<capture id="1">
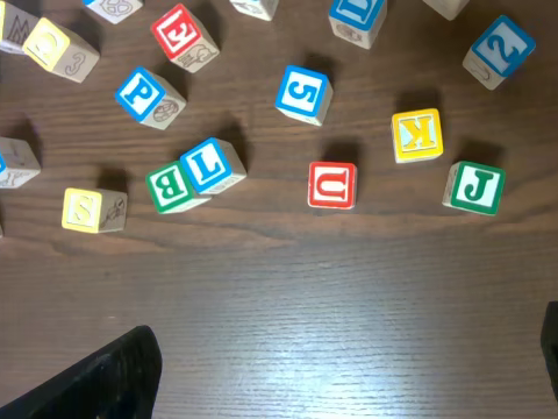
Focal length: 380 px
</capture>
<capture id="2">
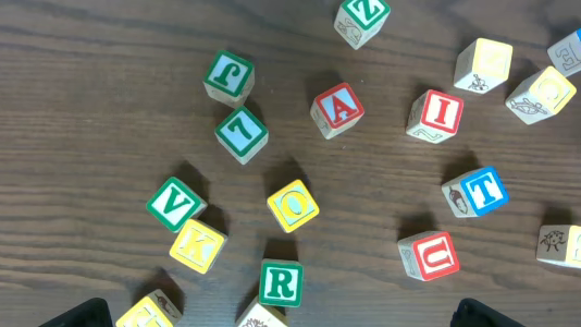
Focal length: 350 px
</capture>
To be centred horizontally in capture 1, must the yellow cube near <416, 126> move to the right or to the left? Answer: left
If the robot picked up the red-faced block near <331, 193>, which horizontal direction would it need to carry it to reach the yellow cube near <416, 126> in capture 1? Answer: right
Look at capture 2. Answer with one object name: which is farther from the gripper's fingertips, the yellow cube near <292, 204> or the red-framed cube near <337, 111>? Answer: the red-framed cube
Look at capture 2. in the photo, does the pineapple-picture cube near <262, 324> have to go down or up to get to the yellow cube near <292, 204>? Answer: up
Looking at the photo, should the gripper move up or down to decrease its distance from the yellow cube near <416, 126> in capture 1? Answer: up
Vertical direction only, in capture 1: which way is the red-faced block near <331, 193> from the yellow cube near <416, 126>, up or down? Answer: down
